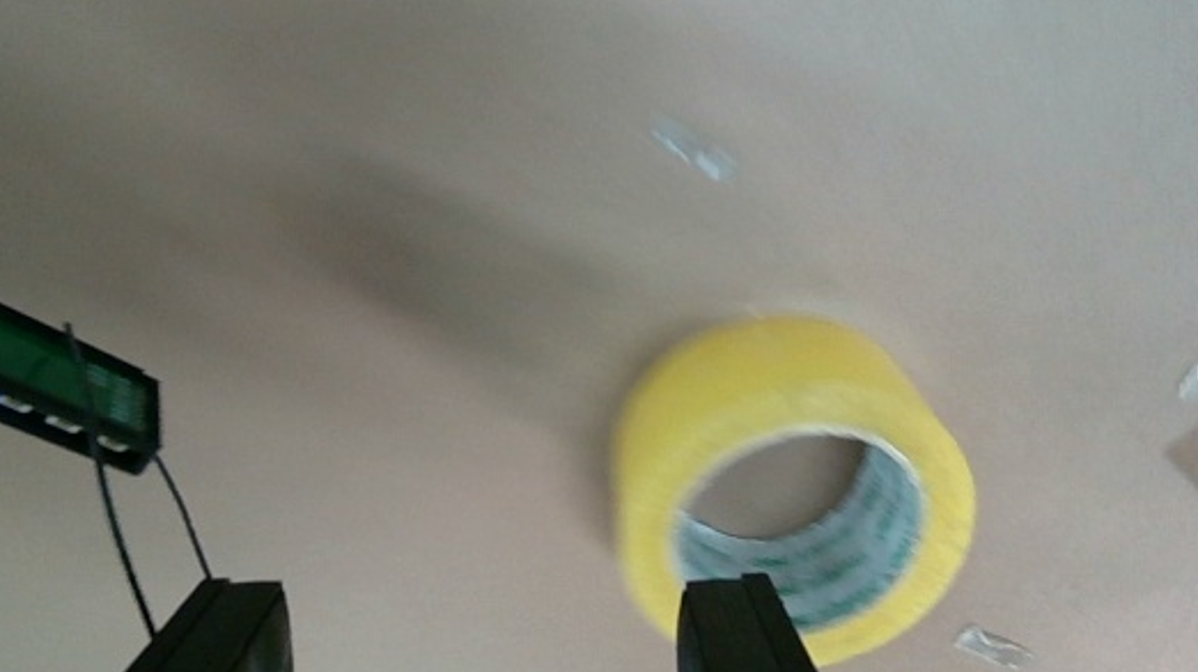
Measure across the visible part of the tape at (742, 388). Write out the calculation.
Physical size ≈ 12.1 cm
Opposite edges: (615, 451), (973, 522)
Size in the image = sqrt((973 - 615)^2 + (522 - 451)^2) = 365 px
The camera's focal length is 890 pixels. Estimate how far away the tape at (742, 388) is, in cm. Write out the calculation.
Depth = focal length * physical size / size in the image = 890 * 12.1 / 365 = 29.5 cm
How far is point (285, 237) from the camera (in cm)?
29.3
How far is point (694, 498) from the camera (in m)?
0.329
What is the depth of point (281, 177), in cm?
28.5
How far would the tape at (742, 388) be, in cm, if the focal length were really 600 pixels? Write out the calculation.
Depth = focal length * physical size / size in the image = 600 * 12.1 / 365 = 19.9 cm
